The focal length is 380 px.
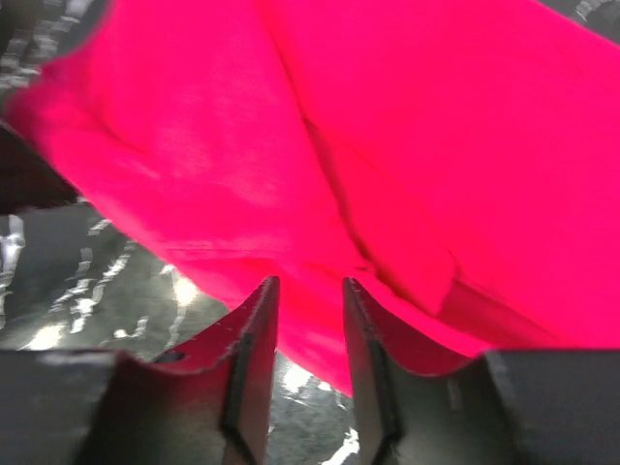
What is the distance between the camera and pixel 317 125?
19.9 cm

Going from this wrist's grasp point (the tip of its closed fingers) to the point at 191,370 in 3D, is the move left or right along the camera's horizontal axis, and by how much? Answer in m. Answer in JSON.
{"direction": "left", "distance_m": 0.019}

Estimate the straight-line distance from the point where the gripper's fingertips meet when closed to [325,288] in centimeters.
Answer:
4.5

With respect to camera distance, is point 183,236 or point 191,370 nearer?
point 191,370

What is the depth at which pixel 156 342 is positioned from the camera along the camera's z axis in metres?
0.24

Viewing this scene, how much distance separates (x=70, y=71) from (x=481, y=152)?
0.24 meters

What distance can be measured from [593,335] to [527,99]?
4.69 inches

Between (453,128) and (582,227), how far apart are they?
78 millimetres

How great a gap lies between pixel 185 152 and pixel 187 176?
12mm

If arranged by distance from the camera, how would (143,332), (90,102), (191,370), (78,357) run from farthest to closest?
(143,332) > (90,102) > (191,370) > (78,357)

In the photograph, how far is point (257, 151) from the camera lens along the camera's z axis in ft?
0.61

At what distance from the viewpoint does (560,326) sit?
186 mm

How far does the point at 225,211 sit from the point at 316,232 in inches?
1.85

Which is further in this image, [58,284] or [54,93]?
[58,284]

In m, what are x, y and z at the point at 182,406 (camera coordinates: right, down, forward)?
(-0.017, 0.022, 0.049)

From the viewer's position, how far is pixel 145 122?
7.93 inches

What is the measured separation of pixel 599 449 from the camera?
0.03 metres

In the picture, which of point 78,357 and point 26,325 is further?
point 26,325

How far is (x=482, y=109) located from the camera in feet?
0.59

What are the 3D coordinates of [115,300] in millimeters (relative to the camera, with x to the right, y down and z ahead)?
(-128, 41, 243)

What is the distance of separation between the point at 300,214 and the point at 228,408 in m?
0.13

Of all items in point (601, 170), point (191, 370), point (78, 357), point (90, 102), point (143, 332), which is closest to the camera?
point (78, 357)

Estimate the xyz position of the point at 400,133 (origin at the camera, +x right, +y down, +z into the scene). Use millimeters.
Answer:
(43, -51, 187)

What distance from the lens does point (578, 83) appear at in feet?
0.56

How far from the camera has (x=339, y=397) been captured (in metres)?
0.22

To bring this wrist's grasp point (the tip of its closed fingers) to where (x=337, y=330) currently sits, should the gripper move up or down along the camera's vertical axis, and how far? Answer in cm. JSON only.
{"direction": "down", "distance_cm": 2.9}

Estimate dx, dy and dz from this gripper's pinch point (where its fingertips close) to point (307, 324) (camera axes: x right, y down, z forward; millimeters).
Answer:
(-2, 26, 47)
